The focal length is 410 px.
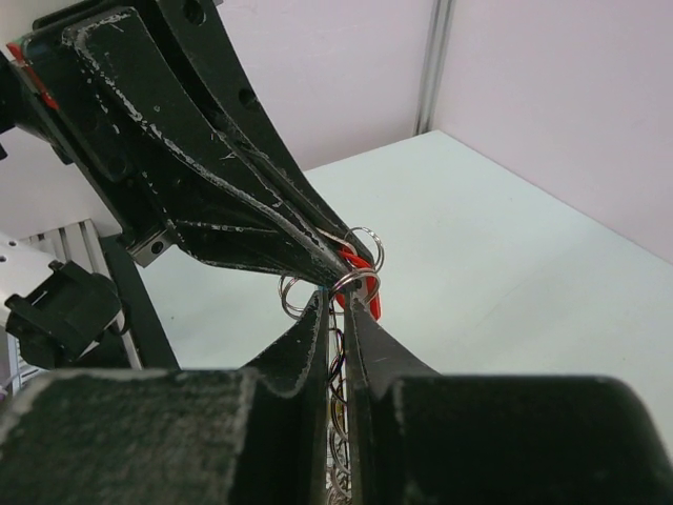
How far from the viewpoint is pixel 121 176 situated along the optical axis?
0.155 meters

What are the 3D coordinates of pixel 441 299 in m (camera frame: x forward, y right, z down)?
(0.569, 0.138, 0.062)

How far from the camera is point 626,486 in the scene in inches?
1.15

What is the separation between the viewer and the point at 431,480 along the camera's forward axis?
0.030m

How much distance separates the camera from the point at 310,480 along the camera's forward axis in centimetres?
6.6

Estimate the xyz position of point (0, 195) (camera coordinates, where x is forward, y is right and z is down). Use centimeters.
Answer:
(58.6, -49.1, -8.6)

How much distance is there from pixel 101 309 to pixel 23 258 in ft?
0.262

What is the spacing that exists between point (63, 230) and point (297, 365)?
72.0 centimetres

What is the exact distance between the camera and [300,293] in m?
0.571

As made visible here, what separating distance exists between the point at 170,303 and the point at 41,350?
19.2 cm

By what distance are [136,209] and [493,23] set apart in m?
0.778

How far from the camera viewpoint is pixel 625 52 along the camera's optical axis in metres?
0.589

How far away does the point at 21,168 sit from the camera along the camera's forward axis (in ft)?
1.902

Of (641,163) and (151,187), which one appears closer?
(151,187)

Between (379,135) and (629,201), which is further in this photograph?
(379,135)

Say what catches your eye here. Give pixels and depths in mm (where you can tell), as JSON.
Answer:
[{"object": "keyring", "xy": [334, 364]}, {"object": "red key", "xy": [360, 264], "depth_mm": 161}]

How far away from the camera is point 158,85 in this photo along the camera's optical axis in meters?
0.133
